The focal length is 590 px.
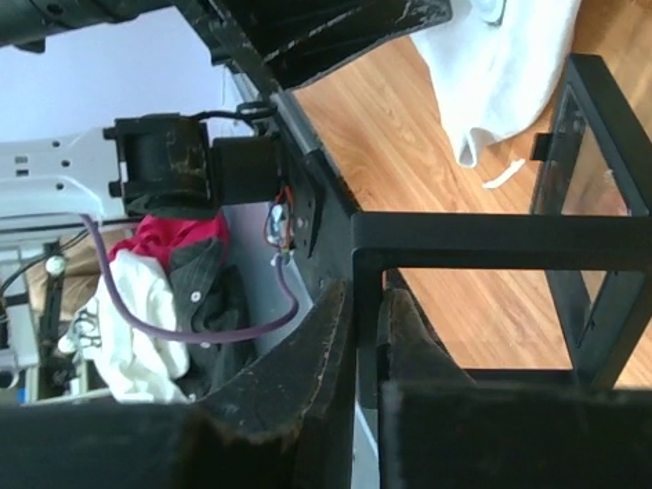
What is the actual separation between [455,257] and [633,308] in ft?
0.15

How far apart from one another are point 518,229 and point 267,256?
1.851ft

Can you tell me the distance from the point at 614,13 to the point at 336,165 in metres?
0.31

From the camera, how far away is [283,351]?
100mm

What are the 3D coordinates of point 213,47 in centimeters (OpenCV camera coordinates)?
(-4.4, -7.9, 24.2)

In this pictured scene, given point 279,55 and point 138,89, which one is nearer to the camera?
point 279,55

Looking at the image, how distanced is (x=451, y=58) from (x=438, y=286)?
0.12 meters

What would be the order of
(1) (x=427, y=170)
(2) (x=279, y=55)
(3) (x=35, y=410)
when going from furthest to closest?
(1) (x=427, y=170), (2) (x=279, y=55), (3) (x=35, y=410)

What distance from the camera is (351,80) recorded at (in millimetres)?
408

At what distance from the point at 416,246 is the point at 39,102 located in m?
0.77

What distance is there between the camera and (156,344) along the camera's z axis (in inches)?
31.99

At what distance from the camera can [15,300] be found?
2.941ft

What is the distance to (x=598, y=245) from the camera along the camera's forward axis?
0.12 m

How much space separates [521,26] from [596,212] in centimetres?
9.5

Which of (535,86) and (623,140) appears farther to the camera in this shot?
(535,86)

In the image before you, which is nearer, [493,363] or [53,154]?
[493,363]

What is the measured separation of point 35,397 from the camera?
945 mm

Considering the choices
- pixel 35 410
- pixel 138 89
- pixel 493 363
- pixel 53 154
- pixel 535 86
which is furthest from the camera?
pixel 138 89

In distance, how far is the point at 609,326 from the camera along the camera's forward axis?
0.14 meters

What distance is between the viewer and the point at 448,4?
23.2cm

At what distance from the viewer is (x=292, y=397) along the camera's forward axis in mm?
80

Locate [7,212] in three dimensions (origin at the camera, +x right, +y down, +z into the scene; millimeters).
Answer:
(-240, -25, 479)

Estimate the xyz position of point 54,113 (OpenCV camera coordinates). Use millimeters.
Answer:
(-341, -167, 787)
